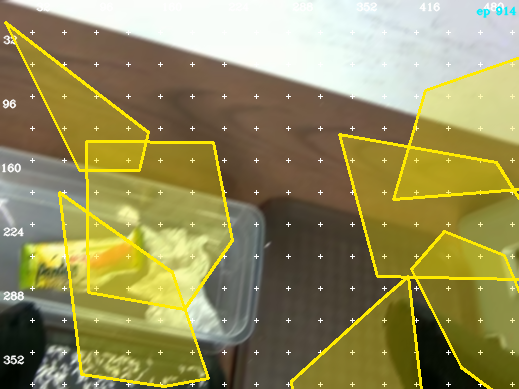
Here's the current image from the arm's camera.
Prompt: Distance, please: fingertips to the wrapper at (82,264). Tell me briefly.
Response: 14.0 inches from the fingertips.

